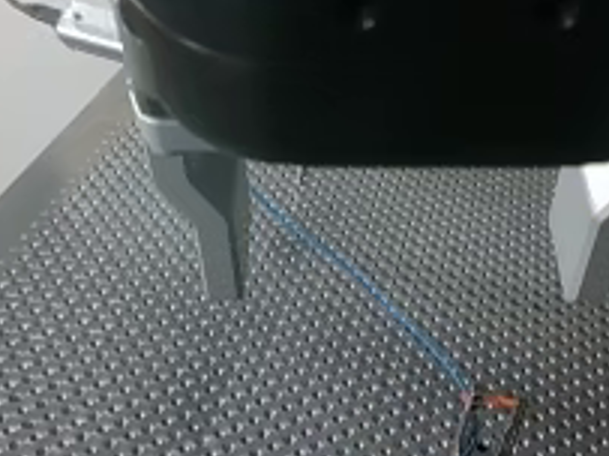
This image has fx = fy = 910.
1. Estimate depth: the spot at pixel column 553, row 172.
(A) 0.56 m
(B) 1.01 m
(B)
2. Distance between the spot at pixel column 220, row 361 and the spot at pixel column 43, row 58 please
(A) 0.59 m
(B) 0.83 m
(C) 1.17 m
(D) 0.42 m
(C)
3. What's the depth to the spot at pixel column 43, row 58?
(A) 1.14 m
(B) 1.73 m
(B)
